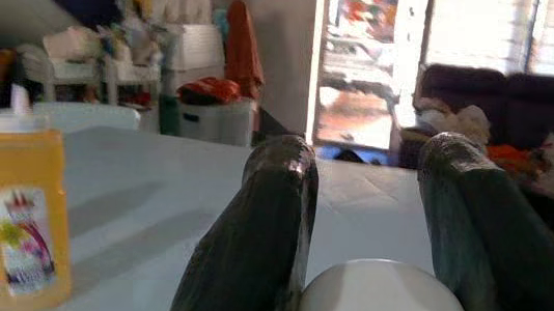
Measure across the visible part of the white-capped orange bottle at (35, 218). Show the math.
Real size ≈ 16.1 cm
Endpoints: (35, 116), (35, 310)
Size in the image = 310 − 116 = 194 px
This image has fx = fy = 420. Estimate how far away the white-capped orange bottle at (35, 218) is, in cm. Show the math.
Distance = focal length × real size ÷ size in the image = 420 × 16.1 ÷ 194 = 34.9 cm
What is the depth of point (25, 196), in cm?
32.2
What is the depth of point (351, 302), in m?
0.067
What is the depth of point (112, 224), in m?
0.503
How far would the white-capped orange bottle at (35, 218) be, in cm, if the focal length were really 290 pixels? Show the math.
Distance = focal length × real size ÷ size in the image = 290 × 16.1 ÷ 194 = 24.1 cm
